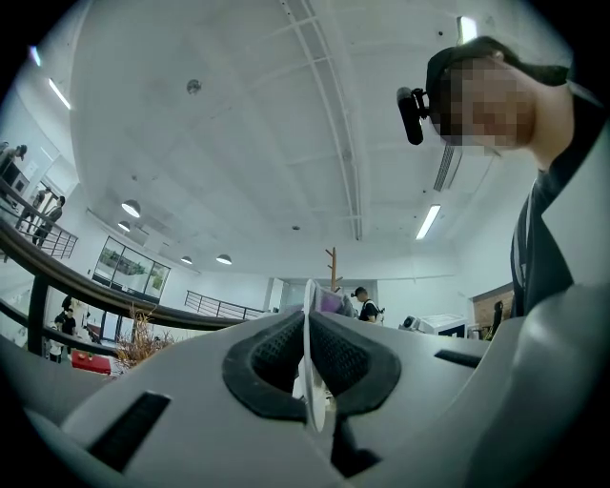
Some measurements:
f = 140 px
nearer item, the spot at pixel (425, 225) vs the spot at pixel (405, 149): the spot at pixel (405, 149)
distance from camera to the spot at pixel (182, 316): 0.50 metres
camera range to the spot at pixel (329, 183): 2.94 metres
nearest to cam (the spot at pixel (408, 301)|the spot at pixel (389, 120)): the spot at pixel (389, 120)
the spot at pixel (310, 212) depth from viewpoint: 3.83 metres
